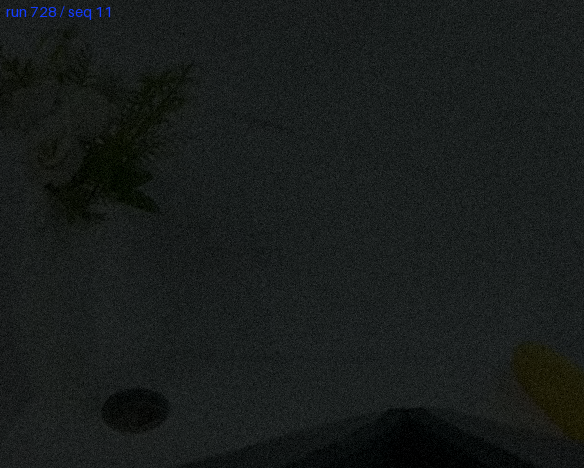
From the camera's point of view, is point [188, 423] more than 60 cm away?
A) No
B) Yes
A
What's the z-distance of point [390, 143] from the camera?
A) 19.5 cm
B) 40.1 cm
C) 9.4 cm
B
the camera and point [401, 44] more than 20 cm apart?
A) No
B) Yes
B
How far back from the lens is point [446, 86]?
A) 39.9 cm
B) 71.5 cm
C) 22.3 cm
A
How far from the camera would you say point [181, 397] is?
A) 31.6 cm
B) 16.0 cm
A
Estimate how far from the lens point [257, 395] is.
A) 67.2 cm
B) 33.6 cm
B
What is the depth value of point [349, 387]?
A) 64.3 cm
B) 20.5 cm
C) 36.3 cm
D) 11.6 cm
C
